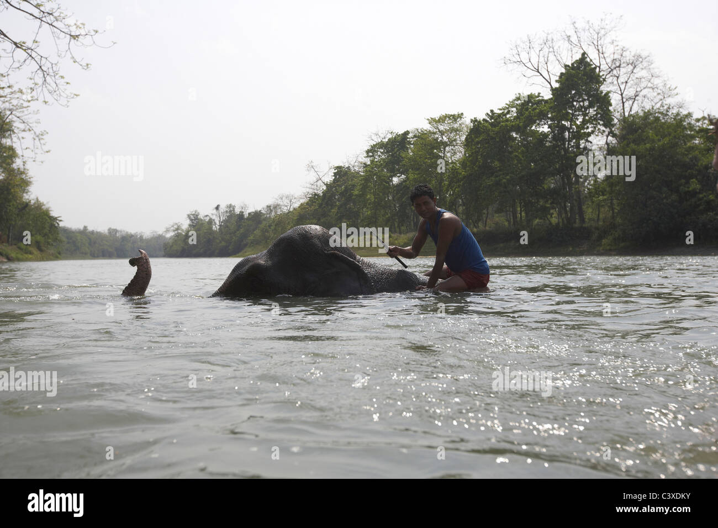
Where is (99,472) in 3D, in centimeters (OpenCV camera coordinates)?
(-88, 71, 172)

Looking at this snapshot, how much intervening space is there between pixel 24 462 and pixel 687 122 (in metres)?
35.6

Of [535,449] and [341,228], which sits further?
[341,228]

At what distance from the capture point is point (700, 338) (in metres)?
3.70

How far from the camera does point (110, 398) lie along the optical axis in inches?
97.3

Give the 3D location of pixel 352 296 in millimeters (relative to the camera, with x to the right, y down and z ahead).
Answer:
(-89, 463, 7133)

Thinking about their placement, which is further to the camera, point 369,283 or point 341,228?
point 341,228

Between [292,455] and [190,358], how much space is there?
5.78 feet

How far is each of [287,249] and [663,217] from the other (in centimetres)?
2672

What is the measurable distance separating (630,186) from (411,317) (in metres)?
29.4

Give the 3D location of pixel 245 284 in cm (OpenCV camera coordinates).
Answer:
(-163, 30, 725)

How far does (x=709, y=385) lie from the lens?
253 cm

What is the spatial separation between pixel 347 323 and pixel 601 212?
145 feet

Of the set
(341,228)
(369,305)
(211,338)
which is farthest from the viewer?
(341,228)

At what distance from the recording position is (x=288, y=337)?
407 cm

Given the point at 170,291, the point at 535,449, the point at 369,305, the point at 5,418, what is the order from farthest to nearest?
the point at 170,291
the point at 369,305
the point at 5,418
the point at 535,449

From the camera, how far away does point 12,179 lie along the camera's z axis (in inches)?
1607

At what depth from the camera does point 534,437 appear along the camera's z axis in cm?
195

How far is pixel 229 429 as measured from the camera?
2.04m

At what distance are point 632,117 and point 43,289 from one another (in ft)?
104

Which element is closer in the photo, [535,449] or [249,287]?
[535,449]

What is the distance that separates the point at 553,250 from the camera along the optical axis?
32.7 metres

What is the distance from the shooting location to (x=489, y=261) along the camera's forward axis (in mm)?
22969
